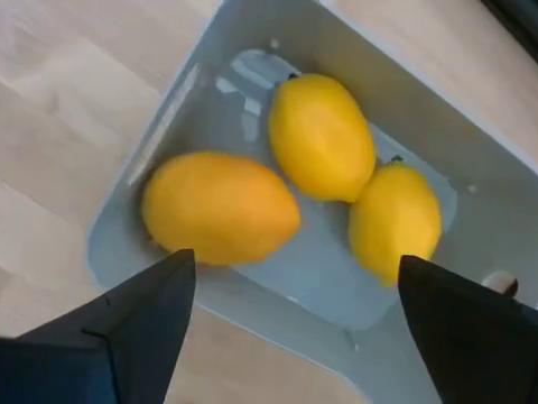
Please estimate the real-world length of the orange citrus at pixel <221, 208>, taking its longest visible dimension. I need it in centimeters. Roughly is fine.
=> 8
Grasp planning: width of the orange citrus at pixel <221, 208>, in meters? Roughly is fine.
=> 0.06
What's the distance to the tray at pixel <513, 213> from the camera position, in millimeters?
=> 201
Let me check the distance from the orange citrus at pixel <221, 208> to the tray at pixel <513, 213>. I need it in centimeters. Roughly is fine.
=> 16
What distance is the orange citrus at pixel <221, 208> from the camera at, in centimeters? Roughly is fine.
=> 17
